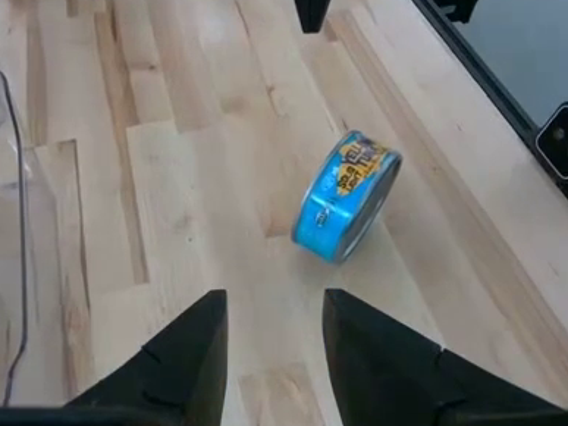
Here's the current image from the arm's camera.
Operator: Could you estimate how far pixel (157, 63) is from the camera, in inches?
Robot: 18.1 in.
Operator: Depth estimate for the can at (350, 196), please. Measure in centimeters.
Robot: 28.0 cm.
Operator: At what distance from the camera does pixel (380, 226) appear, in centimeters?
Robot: 36.1 cm.
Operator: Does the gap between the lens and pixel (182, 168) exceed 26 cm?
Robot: Yes.
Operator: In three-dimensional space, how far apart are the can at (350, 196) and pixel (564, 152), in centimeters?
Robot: 19.4 cm.
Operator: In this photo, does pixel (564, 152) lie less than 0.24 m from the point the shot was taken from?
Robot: No.
